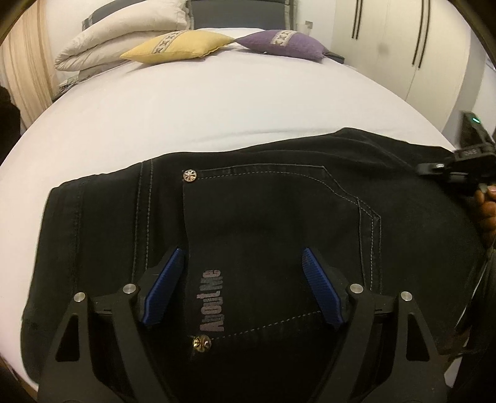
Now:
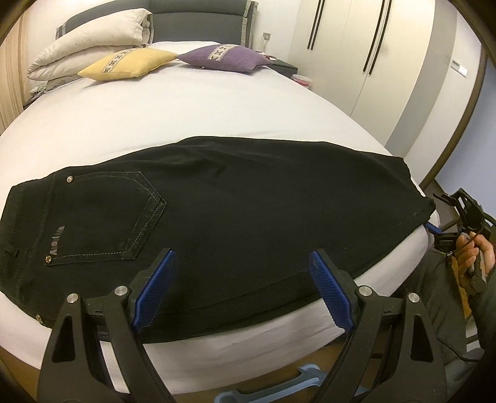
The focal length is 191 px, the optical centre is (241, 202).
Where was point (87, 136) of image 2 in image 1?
[166, 114]
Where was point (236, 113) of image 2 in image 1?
[348, 104]
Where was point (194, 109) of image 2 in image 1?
[301, 93]
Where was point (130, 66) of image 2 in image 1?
[188, 45]
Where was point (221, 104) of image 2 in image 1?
[325, 92]
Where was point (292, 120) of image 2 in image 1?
[392, 117]
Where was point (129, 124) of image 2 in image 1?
[229, 102]
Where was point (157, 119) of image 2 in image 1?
[266, 99]
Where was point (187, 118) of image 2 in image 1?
[303, 102]
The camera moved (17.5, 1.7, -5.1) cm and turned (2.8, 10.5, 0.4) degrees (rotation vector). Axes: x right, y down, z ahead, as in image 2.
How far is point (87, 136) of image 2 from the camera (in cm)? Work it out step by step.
Same point in image 1: (166, 114)
Lens distortion: too large to triangulate
Depth ≈ 31.1 cm
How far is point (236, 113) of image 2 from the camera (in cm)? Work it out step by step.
Same point in image 1: (348, 104)
Lens distortion: too large to triangulate
Depth ≈ 41.8 cm
